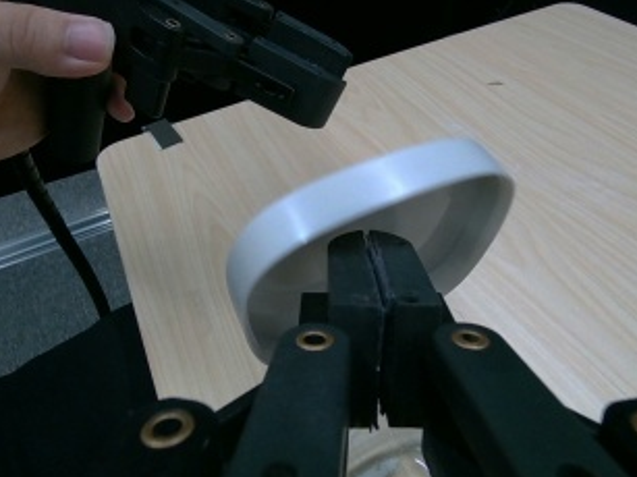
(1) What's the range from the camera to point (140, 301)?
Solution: The camera is 29.9 cm from point (140, 301).
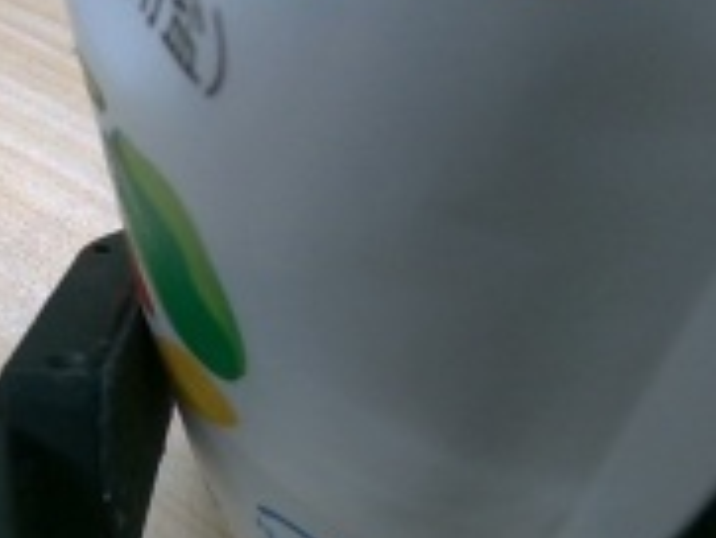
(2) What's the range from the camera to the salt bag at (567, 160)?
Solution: The camera is 4.6 cm from the salt bag at (567, 160).
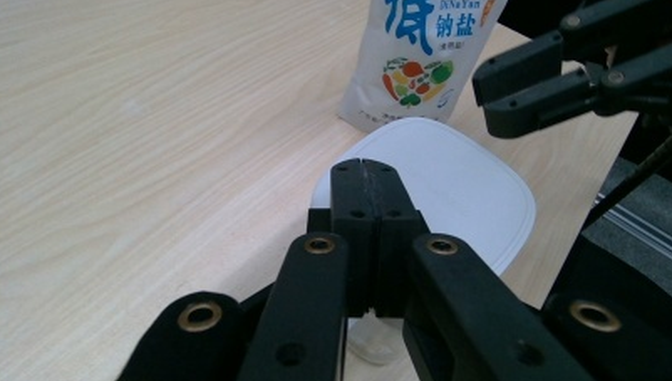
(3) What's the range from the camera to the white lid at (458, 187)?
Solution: The camera is 14.7 cm from the white lid at (458, 187).
